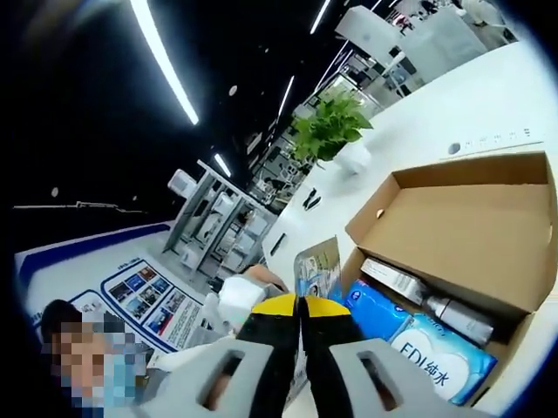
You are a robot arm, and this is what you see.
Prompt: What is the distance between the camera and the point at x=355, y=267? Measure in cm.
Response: Its depth is about 22 cm.

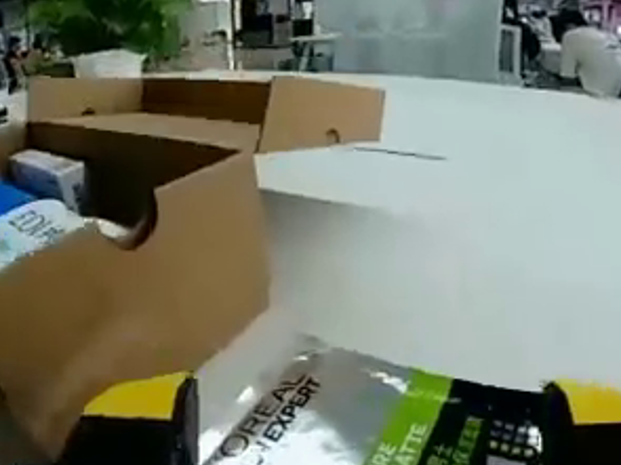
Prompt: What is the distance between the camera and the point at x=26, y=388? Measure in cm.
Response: Its depth is about 13 cm.

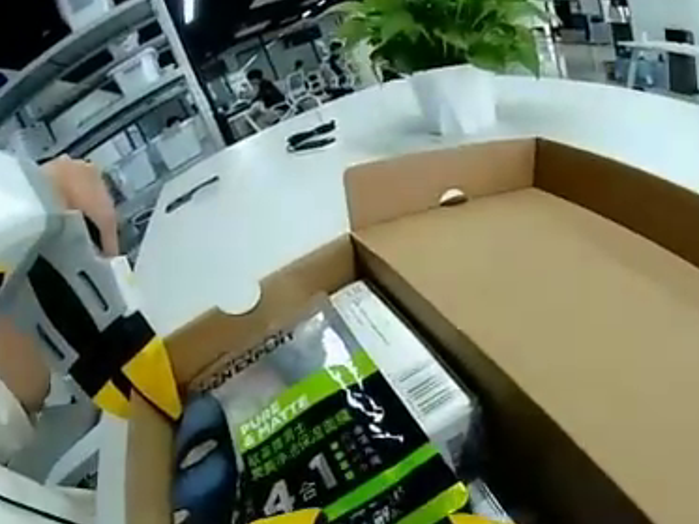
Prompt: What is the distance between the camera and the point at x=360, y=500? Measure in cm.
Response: Its depth is about 12 cm.

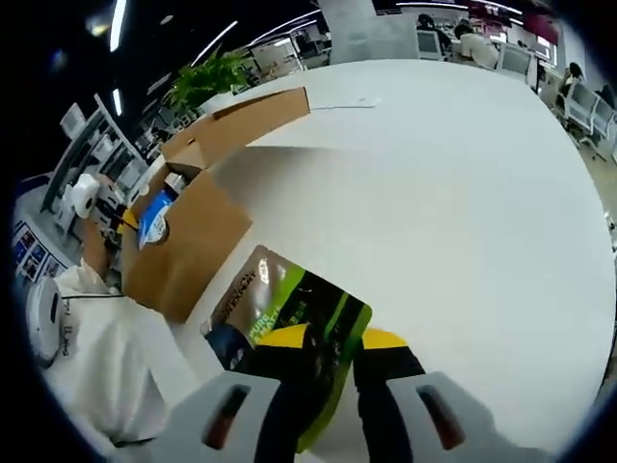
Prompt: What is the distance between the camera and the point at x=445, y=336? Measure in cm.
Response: Its depth is about 12 cm.

